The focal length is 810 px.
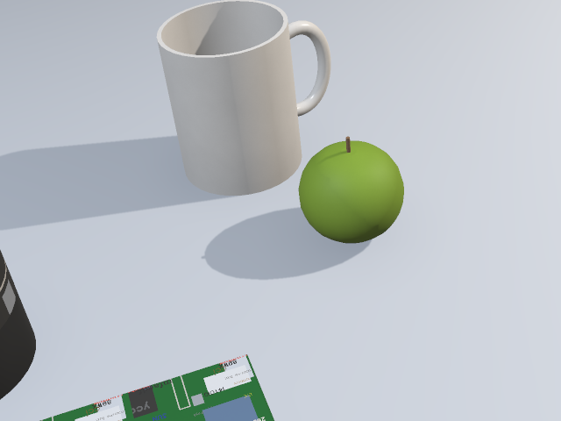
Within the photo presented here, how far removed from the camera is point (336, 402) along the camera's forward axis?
423mm

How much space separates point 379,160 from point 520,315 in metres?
0.122

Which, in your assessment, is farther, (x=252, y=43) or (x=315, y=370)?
(x=252, y=43)

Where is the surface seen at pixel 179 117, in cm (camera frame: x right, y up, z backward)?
(-7.0, 6.4, -55.9)

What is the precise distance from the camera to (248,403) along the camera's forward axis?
1.109ft

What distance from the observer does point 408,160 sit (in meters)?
0.589

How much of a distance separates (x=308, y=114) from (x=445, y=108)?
0.108 metres

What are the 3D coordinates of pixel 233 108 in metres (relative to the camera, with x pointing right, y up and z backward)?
(-0.031, 0.067, -0.533)

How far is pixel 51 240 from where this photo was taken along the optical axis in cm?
55.7

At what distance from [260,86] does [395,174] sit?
0.353 feet

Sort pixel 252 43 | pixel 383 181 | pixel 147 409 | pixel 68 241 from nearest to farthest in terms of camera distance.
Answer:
1. pixel 147 409
2. pixel 383 181
3. pixel 68 241
4. pixel 252 43

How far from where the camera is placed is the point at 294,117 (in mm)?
575

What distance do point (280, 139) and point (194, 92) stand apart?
2.78 inches

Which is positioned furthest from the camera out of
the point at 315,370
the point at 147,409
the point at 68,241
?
the point at 68,241

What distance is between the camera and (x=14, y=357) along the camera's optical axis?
449 mm

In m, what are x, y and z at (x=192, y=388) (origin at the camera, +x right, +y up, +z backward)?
(-0.038, -0.076, -0.348)

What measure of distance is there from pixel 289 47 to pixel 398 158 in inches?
4.58

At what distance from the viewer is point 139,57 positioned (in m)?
0.769

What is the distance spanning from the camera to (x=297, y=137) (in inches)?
23.08

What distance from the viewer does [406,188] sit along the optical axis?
56.3cm

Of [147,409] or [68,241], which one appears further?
[68,241]

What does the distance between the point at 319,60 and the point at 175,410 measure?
1.086 ft
